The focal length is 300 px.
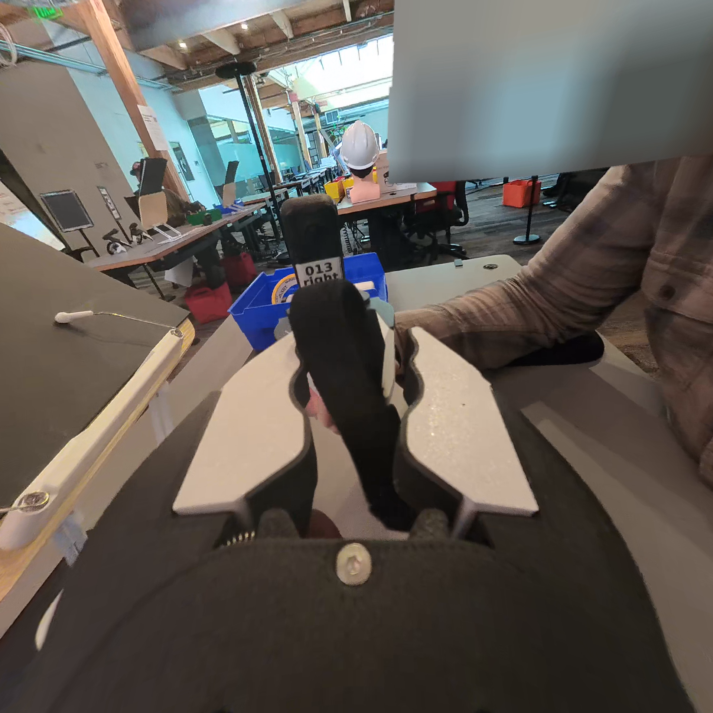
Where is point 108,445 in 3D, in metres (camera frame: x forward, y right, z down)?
(0.222, -0.184, 0.066)

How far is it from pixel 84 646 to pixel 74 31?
773.4 centimetres

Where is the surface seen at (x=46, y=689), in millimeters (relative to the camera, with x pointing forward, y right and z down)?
(40, -42, 45)

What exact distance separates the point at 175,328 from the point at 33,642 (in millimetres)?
303

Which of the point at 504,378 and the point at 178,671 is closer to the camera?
the point at 178,671

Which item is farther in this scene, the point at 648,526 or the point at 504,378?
the point at 504,378

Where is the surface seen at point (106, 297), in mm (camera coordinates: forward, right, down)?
(325, -272, -64)

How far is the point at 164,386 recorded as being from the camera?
323mm

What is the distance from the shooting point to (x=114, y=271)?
6.815 ft

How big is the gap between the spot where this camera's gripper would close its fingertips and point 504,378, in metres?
0.348

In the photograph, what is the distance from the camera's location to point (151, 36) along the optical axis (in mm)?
3273

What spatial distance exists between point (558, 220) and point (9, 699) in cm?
428.2

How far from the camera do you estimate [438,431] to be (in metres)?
0.078

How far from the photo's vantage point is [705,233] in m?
0.243

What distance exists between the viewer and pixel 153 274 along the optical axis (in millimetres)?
4477

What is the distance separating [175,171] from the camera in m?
3.810

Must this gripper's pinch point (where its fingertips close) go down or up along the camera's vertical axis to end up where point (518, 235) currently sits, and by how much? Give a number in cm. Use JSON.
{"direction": "up", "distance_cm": 125.1}

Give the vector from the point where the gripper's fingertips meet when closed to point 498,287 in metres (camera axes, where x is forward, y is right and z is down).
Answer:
(0.250, 0.185, -0.080)

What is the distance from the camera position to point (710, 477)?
0.840 feet

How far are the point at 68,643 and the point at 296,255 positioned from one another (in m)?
0.243

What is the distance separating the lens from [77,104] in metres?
4.754

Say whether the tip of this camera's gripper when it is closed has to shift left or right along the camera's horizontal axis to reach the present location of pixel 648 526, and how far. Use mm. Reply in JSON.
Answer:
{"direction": "right", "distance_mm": 244}

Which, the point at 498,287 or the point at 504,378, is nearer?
the point at 498,287

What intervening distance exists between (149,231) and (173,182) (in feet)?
5.543

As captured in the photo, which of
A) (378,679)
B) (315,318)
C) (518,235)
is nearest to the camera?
(378,679)

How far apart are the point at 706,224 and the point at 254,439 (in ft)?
1.227

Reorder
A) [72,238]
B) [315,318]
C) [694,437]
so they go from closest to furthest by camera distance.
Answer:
[315,318] < [694,437] < [72,238]
